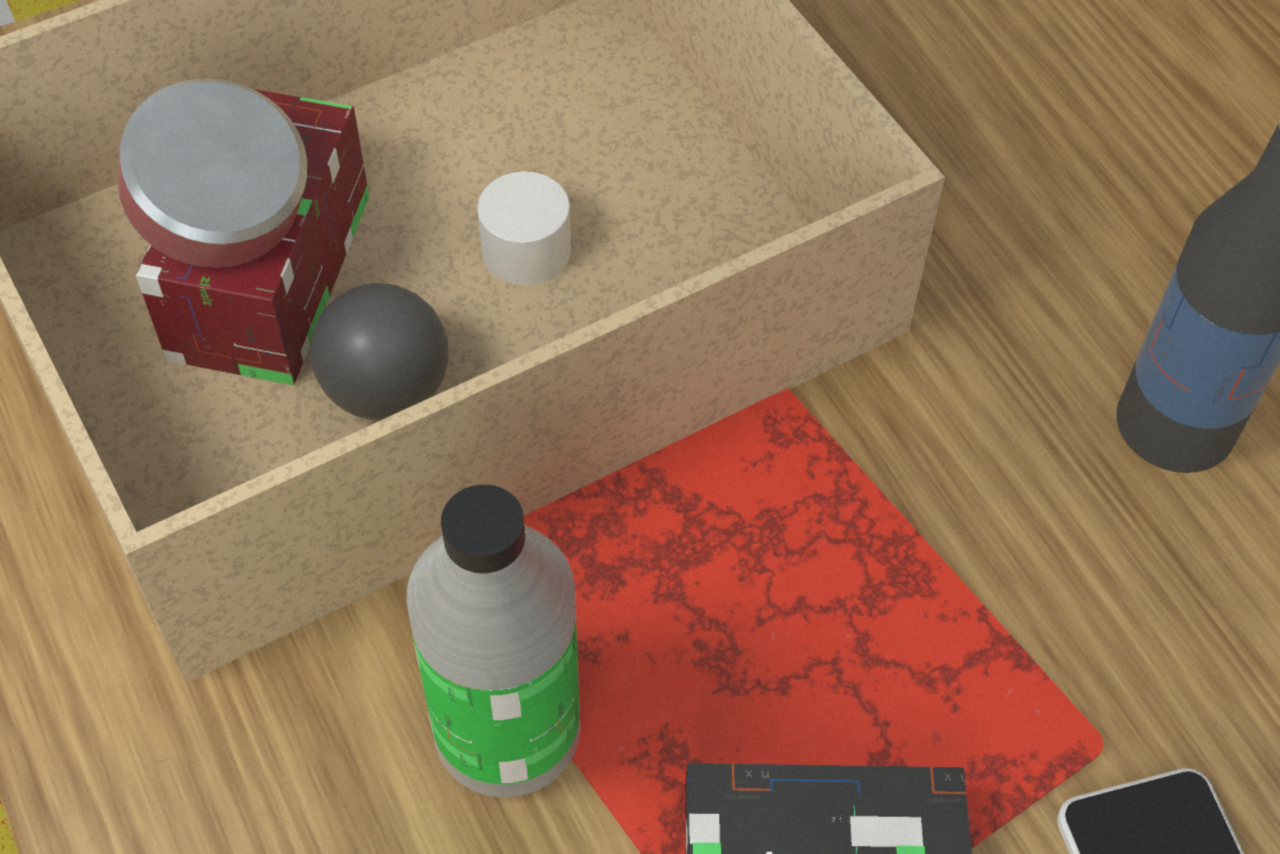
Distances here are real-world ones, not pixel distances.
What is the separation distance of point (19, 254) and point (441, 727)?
38.1cm

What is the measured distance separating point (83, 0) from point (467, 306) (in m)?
0.326

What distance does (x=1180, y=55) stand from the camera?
104.1cm

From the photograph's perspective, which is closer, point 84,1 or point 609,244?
point 609,244

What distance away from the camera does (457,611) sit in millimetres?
667

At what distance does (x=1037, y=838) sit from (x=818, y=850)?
104 mm

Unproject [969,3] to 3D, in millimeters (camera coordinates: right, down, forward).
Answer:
(195, -250, 1062)

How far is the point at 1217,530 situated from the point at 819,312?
21.9cm

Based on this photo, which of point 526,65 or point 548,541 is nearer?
point 548,541

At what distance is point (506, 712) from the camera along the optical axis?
0.711 metres

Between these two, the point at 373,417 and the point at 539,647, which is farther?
the point at 373,417

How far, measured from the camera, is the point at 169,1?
2.948 feet

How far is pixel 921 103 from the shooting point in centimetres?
101.8

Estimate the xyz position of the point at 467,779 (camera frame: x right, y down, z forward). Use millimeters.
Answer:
(-75, 153, 778)

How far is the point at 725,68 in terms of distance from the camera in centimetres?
97.4

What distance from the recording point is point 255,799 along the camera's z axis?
2.578 ft

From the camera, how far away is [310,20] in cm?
95.7
